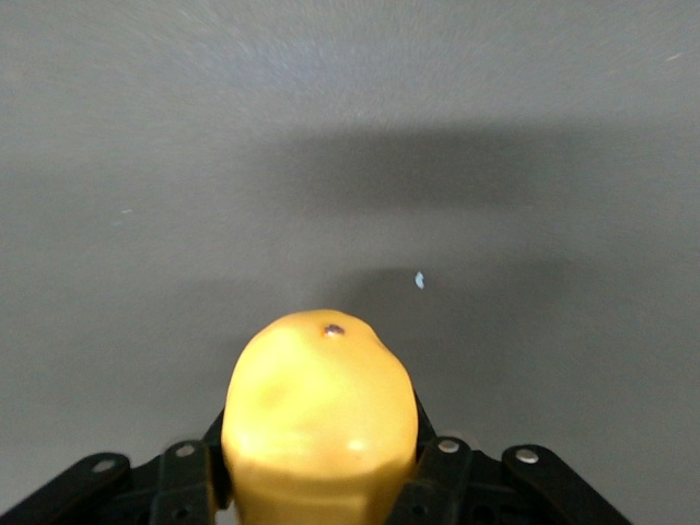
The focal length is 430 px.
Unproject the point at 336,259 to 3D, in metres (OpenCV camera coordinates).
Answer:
(-0.007, -0.003, 0.181)

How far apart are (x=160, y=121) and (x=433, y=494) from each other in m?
0.156

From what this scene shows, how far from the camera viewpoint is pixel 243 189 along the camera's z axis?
17.1 centimetres

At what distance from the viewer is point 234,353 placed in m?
0.201

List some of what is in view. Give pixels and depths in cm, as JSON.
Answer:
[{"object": "small yellow-tan oval potato", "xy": [319, 416], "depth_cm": 9.9}]

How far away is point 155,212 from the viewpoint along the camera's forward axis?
17.5cm

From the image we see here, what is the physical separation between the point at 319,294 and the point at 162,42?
114 mm

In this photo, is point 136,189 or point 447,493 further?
point 136,189

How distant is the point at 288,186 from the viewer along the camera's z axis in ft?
0.557

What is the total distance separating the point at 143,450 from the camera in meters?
0.225

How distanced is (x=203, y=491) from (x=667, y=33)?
200mm

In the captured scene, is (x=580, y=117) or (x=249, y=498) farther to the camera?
(x=580, y=117)

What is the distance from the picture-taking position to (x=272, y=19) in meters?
0.147

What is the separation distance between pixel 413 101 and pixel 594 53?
6.5 centimetres

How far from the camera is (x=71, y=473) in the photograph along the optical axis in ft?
0.342

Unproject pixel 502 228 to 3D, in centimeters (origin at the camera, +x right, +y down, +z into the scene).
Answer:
(6.1, -1.6, 17.4)

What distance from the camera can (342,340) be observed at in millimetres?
112

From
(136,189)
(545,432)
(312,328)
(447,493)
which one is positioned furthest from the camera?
(545,432)
